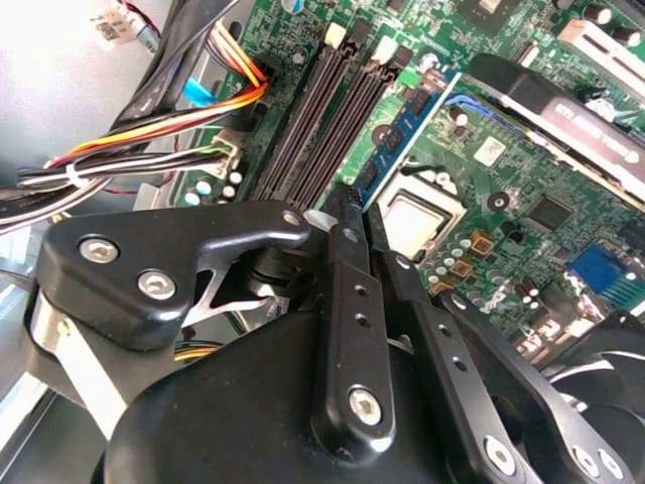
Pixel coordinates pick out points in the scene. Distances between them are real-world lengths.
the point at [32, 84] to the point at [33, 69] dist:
0.3 inches
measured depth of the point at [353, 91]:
7.2 inches
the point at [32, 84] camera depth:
8.0 inches
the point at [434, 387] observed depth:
3.1 inches
